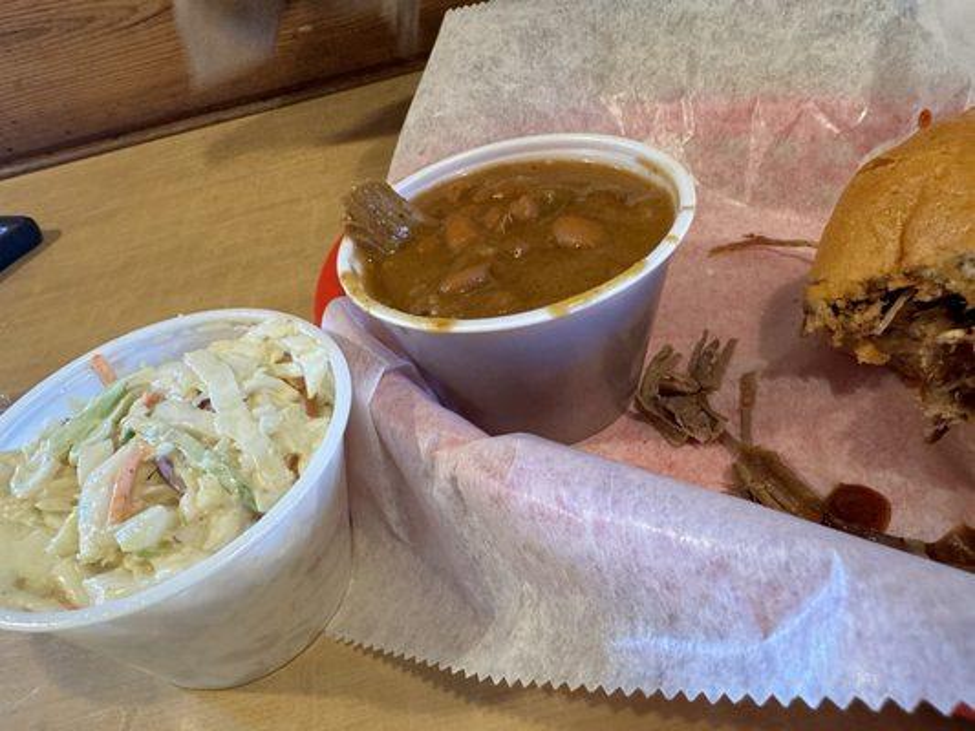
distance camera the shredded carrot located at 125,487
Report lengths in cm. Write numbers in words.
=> Twenty-seven centimetres.
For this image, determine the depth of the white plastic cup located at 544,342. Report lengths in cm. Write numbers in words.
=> Twenty-nine centimetres.
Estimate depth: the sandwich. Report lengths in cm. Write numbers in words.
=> Twenty-nine centimetres.
